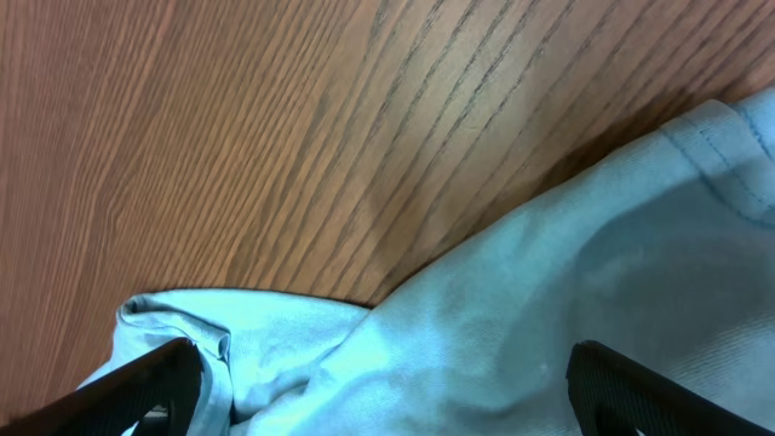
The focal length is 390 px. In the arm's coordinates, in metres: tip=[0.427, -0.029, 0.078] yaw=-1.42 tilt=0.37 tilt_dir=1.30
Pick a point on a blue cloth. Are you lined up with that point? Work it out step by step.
Blue cloth: pixel (625, 264)
Where the gripper would land: (449, 248)
Offset right in the image: about 0.066 m
Offset up in the image: about 0.003 m
Image right, in the arm's axes = (cos(yaw), sin(yaw)) = (cos(-1.42), sin(-1.42)) = (0.150, -0.989)
Image up, in the arm's axes = (-sin(yaw), cos(yaw)) = (0.989, 0.150)
Move = offset right * image right + offset up * image up = 0.066 * (0.150, -0.989) + 0.003 * (0.989, 0.150) = (0.013, -0.065) m
New position = tip + move = (0.427, -0.029) + (0.013, -0.065) = (0.440, -0.094) m
Distance to move = sqrt(0.013^2 + (-0.065)^2) = 0.066 m
Lined up (within 0.02 m)? 0.066 >= 0.02, so no
